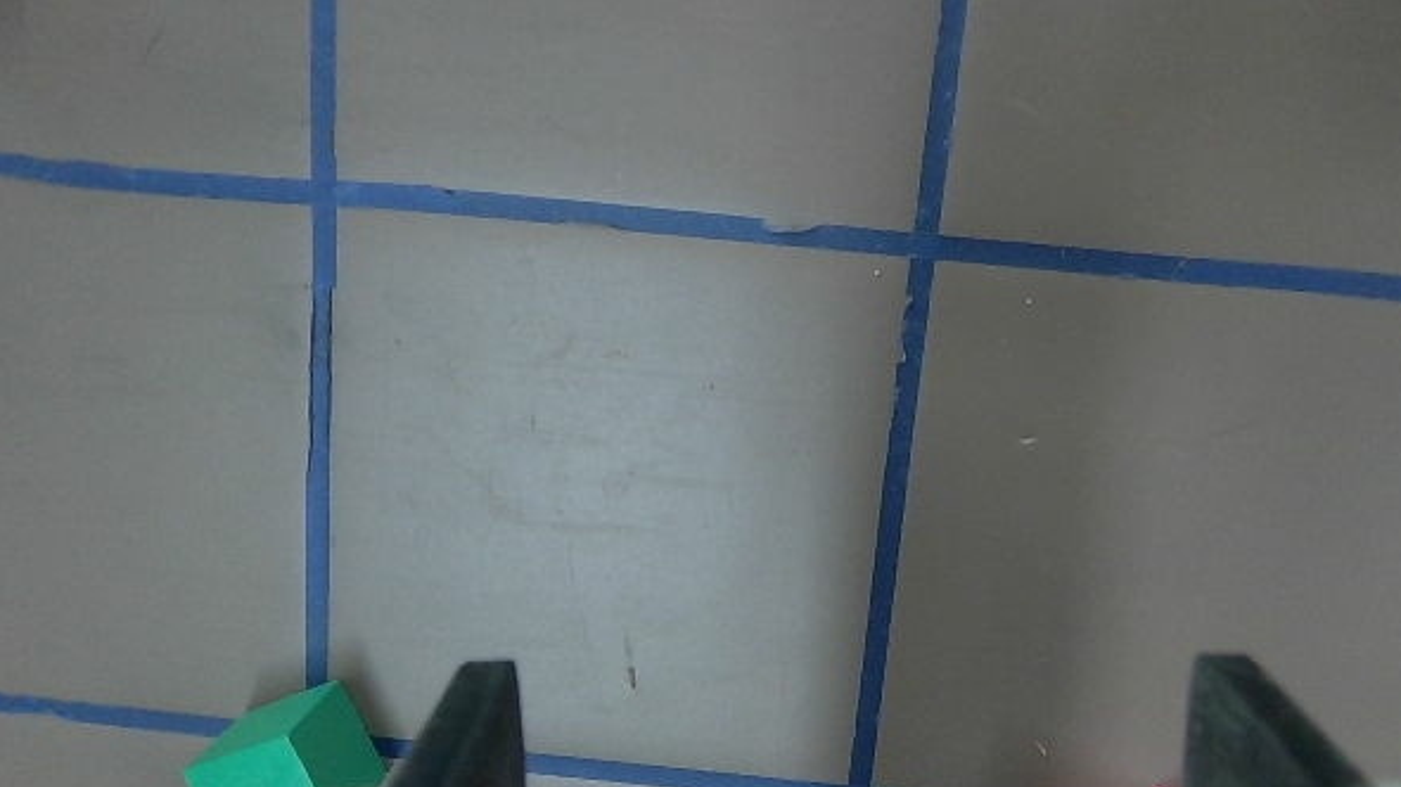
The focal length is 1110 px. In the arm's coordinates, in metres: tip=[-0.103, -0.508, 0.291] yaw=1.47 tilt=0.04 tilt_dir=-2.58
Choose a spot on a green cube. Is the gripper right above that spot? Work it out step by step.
Green cube: at (297, 747)
Spot straight below the gripper: (835, 383)
Gap right in the image ≈ -0.208 m
Gap up in the image ≈ -0.132 m
Image right, in the arm's axes = (cos(yaw), sin(yaw)) = (cos(1.47), sin(1.47)) = (0.101, 0.995)
Image up, in the arm's axes = (-sin(yaw), cos(yaw)) = (-0.995, 0.101)
Move = gap right × image right + gap up × image up = -0.208 × (0.101, 0.995) + (-0.132) × (-0.995, 0.101) = (0.110, -0.220) m
Target = tip + move = (-0.103, -0.508) + (0.110, -0.220) = (0.007, -0.728) m
Length of the move = √(0.110² + (-0.220)²) = 0.246 m
Lined up (within 0.02 m)? 0.246 ≥ 0.02, so no
